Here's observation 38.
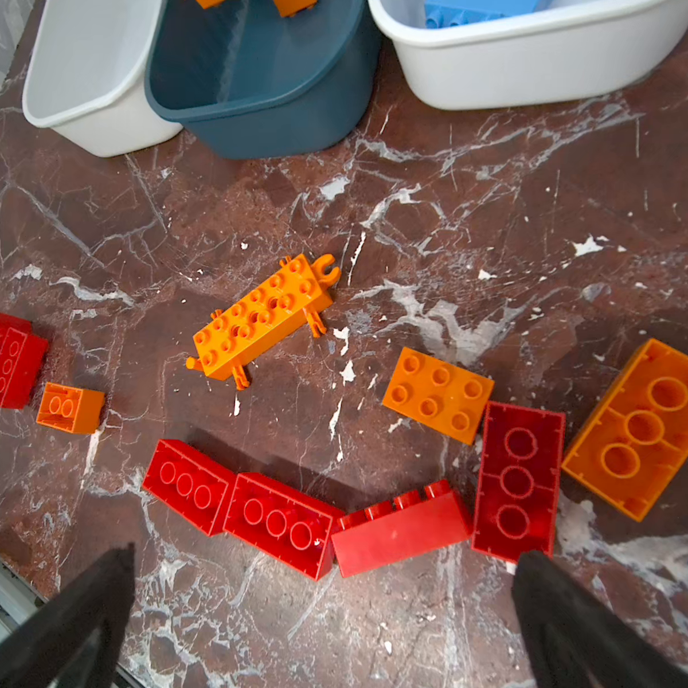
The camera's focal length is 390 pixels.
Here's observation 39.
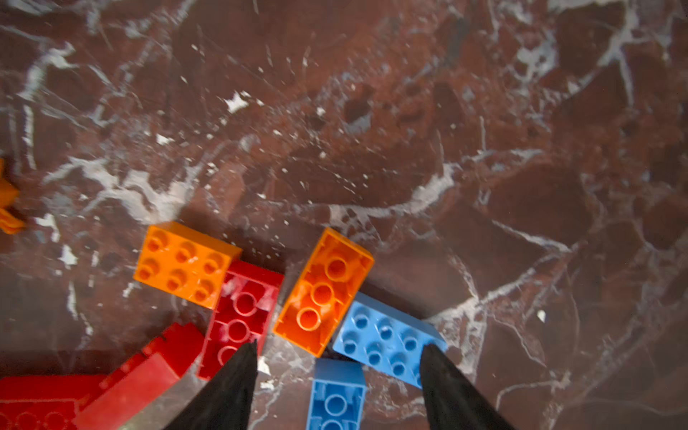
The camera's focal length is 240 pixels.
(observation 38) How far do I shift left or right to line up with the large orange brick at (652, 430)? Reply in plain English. It comes to 141 millimetres to the right.
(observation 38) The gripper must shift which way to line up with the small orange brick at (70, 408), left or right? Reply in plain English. Left, judging by the image.
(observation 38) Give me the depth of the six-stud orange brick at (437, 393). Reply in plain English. Approximately 198 millimetres.
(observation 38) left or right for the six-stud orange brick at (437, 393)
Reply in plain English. Easy: right.
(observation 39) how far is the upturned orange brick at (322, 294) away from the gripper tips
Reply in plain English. 51 millimetres, roughly.
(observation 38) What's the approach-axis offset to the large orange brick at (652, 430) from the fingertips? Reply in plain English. Looks like 66 millimetres.
